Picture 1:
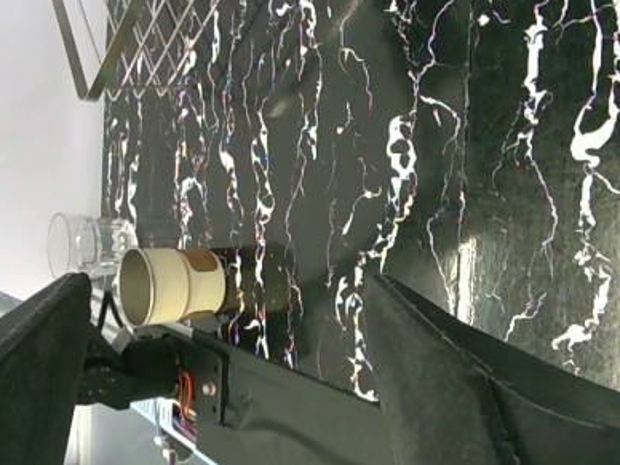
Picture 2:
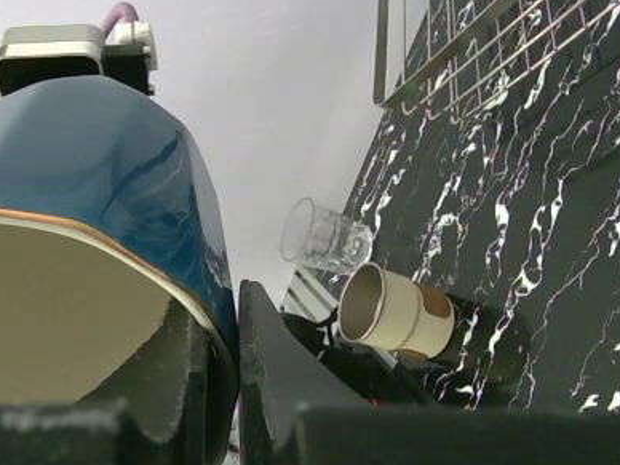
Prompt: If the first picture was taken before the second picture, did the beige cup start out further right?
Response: No

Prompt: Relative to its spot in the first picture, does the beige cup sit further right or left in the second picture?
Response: Right

